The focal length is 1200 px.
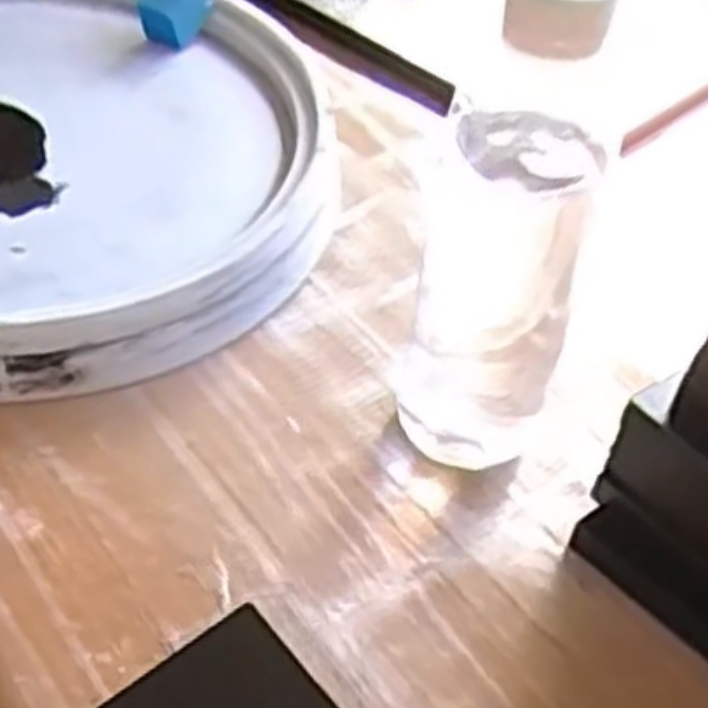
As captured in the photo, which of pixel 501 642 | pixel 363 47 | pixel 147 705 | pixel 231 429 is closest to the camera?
pixel 147 705

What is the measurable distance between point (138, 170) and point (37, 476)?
15.8cm

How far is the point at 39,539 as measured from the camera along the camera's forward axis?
1.371 ft

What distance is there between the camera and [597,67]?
671mm

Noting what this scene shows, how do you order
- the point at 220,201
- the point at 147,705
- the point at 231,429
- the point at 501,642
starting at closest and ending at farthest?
the point at 147,705, the point at 501,642, the point at 231,429, the point at 220,201

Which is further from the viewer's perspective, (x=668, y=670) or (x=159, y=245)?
(x=159, y=245)

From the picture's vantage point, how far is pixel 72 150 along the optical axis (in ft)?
1.818

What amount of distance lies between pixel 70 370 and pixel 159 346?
1.44 inches

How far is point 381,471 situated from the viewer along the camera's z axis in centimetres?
45.9

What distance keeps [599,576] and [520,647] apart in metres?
0.047

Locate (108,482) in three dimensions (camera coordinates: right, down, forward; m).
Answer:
(-0.092, 0.048, 0.442)

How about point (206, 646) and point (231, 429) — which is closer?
point (206, 646)

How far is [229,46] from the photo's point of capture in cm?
62.6

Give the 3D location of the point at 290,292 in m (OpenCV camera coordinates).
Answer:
(-0.028, -0.026, 0.518)

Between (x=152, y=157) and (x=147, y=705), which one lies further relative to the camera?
(x=152, y=157)

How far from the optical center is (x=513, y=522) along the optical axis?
447mm

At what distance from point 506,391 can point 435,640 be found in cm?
9.9

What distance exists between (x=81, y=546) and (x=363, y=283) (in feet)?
0.592

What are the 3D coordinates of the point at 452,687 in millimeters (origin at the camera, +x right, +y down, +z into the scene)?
(33, 110, 391)

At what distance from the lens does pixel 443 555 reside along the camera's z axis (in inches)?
17.17

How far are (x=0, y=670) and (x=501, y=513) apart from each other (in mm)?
191

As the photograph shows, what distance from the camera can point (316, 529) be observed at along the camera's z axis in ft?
1.430

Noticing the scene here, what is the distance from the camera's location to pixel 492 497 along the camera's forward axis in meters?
0.455
